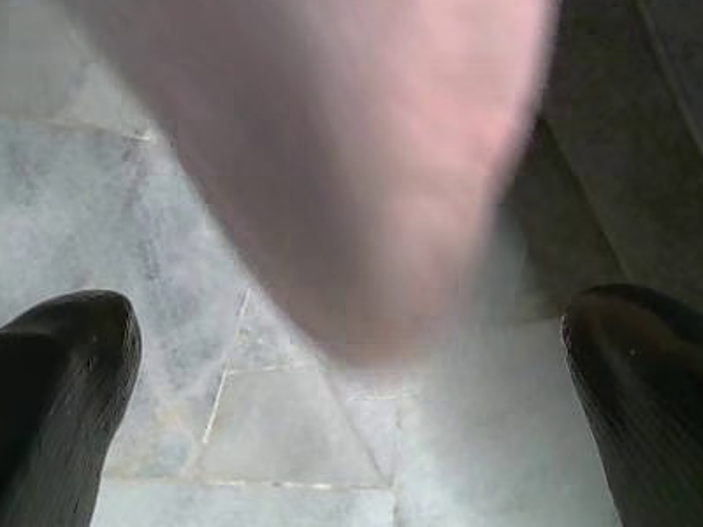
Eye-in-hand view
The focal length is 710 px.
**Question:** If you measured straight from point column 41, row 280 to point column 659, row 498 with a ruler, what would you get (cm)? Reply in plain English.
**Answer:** Straight-line distance, point column 41, row 280 to point column 659, row 498: 57.8 cm.

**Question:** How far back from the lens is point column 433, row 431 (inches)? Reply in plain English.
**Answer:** In this image, the depth of point column 433, row 431 is roughly 29.6 in.

